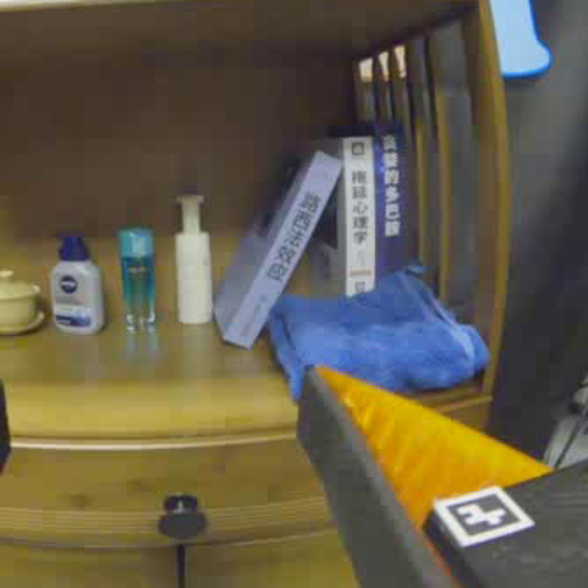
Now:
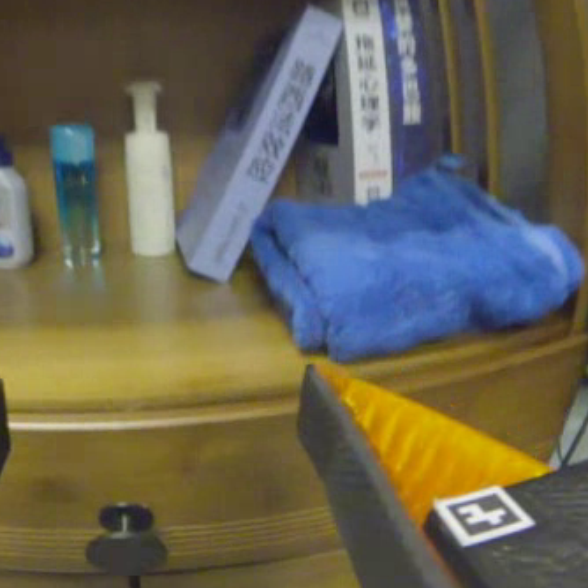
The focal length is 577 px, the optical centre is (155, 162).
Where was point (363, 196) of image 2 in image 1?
[352, 289]
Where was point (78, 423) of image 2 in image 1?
[141, 445]
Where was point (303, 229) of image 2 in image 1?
[302, 320]
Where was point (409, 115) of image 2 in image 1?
[390, 229]
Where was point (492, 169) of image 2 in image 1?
[442, 274]
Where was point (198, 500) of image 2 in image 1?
[229, 494]
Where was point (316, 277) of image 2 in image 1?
[304, 357]
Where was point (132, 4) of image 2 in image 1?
[180, 123]
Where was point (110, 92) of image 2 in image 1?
[163, 198]
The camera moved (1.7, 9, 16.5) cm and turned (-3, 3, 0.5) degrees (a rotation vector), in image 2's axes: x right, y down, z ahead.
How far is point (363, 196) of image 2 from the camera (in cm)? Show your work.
In image 1: (352, 289)
Lens distortion: too large to triangulate
Estimated depth: about 43.5 cm
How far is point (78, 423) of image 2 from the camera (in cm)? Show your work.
In image 1: (141, 445)
Lens distortion: too large to triangulate
Estimated depth: about 23.9 cm
